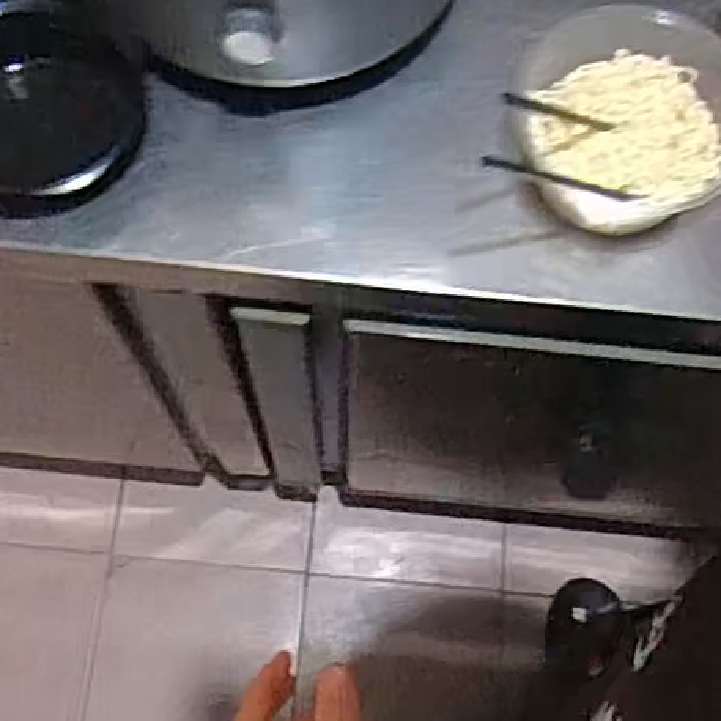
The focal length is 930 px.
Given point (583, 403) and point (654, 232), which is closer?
point (654, 232)

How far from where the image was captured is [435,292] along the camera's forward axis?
2.362ft

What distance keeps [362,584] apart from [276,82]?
932mm

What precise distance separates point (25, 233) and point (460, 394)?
675mm

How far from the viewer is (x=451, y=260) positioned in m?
0.722

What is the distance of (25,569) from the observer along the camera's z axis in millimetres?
1425

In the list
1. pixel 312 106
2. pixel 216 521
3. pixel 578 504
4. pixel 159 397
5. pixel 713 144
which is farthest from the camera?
pixel 216 521

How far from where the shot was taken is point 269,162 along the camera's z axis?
0.745m

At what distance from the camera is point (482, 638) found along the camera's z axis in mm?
1430

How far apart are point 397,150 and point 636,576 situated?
927mm

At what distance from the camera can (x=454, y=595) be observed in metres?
1.442

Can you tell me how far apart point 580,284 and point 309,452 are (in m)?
0.626

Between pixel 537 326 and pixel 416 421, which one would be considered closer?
pixel 537 326

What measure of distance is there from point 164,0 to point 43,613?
3.414 ft

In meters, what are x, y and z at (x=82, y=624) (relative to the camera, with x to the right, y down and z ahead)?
(-0.420, 0.403, 1.397)

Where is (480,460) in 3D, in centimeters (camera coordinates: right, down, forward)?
(17.1, 14.4, 131.0)

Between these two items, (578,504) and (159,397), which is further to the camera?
(578,504)

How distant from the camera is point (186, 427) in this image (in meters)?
1.221

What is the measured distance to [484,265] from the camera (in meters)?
0.722

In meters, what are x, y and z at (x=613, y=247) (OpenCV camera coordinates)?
(0.195, -0.085, 0.725)

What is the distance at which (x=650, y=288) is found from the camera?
2.386 feet

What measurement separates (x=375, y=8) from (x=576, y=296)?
254 mm

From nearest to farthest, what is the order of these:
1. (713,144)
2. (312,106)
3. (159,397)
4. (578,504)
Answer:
(713,144) → (312,106) → (159,397) → (578,504)
